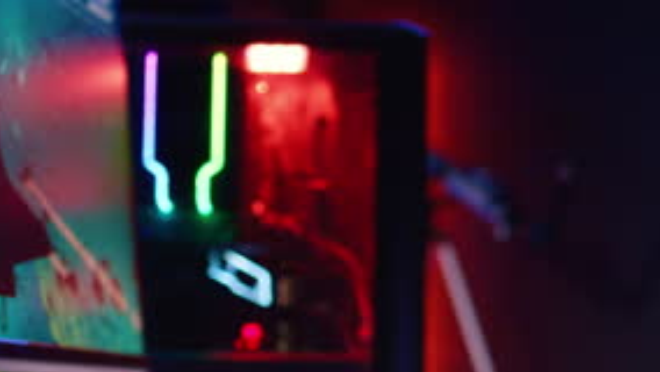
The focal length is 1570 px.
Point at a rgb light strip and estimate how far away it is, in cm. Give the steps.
Position in the image: (217, 138)
Endpoints: (205, 215), (221, 52)
Span in the image = √((221 - 205)² + (215 - 52)²) = 164 px
Real span ≈ 17.2 cm
Distance from the camera = focal length · real span / span in the image = 1570 · 17.2 / 164 = 164.7 cm
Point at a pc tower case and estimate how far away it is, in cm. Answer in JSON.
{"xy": [268, 226], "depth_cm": 165.0}
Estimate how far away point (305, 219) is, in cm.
165.4
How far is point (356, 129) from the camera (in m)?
1.645
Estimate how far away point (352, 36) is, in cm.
161.3
